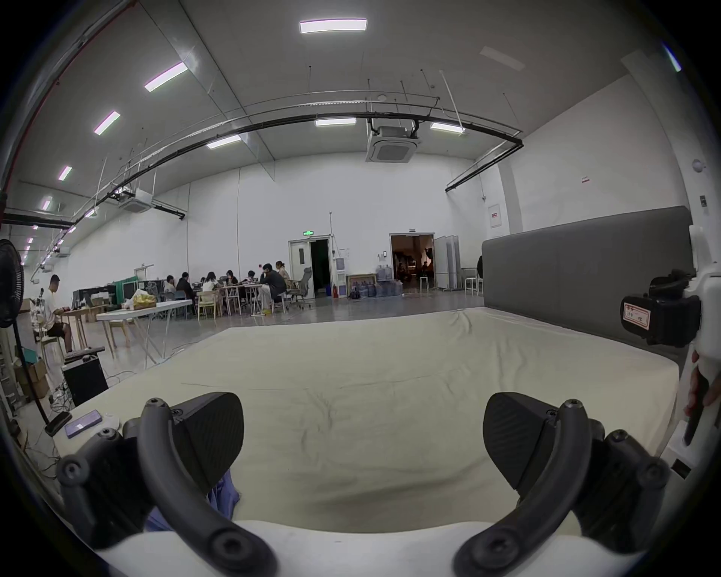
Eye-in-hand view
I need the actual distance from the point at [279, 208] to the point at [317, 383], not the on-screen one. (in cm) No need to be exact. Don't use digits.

seven hundred fifty-two centimetres

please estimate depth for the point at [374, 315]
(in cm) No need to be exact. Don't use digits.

four hundred eighteen centimetres

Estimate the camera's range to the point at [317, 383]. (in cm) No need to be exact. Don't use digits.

sixty-one centimetres

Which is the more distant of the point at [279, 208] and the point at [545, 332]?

the point at [279, 208]

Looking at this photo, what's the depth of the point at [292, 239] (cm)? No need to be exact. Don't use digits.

seven hundred centimetres

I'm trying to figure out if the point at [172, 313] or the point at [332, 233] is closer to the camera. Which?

the point at [172, 313]

